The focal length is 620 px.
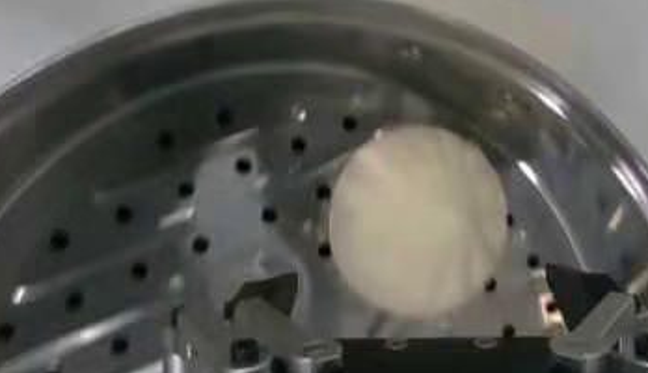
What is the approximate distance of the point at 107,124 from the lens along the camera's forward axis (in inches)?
9.80

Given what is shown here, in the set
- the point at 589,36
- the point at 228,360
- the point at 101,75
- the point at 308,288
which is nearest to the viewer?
the point at 228,360

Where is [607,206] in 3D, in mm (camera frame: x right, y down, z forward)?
(113, 8, 234)

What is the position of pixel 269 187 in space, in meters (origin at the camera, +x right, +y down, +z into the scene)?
(-0.022, 0.000, 0.264)

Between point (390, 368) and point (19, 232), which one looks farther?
point (19, 232)

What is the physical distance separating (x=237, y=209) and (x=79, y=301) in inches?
2.64

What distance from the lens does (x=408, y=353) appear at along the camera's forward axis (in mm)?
159

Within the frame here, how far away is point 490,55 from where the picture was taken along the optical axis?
0.21 metres

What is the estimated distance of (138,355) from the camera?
0.25 meters

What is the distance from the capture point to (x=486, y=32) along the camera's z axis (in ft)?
0.70

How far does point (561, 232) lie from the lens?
262 mm

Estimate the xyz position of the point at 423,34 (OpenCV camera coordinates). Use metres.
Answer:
(0.036, -0.055, 0.216)

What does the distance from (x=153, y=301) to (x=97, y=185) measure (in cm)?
5.0

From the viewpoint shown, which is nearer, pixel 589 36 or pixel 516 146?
pixel 516 146

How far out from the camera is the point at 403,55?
23.6 cm

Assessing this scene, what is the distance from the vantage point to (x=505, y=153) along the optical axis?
0.26 metres

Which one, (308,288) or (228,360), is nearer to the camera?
(228,360)

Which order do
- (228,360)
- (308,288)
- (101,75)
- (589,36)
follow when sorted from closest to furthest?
(228,360), (101,75), (308,288), (589,36)

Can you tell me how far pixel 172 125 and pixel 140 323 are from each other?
0.255 ft

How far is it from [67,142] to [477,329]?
0.609 feet

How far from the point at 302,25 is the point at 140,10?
8.20 inches

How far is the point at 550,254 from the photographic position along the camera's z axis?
0.27m
